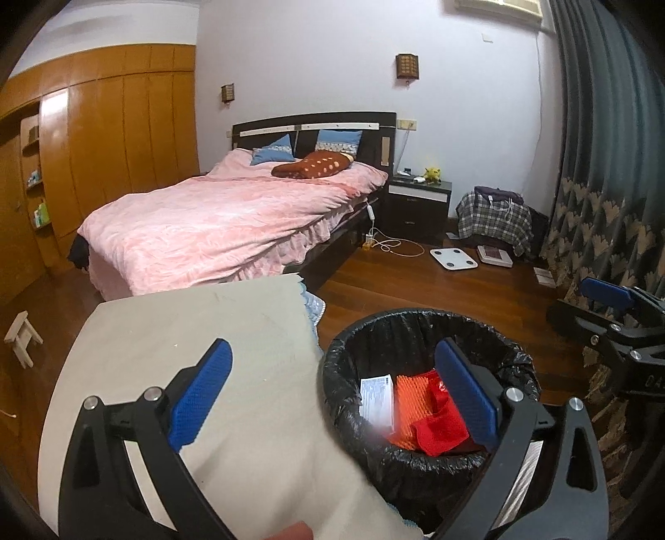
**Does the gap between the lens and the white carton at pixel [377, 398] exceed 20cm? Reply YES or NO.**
YES.

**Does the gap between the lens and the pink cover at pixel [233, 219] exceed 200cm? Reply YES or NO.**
NO.

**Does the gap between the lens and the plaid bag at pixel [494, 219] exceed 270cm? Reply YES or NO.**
NO.

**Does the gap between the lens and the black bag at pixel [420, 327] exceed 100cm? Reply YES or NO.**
NO.

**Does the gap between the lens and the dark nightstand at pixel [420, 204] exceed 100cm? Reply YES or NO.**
YES.

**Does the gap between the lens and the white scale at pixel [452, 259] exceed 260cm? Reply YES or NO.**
NO.

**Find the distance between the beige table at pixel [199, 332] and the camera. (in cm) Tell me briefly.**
I'd estimate 42.4cm.

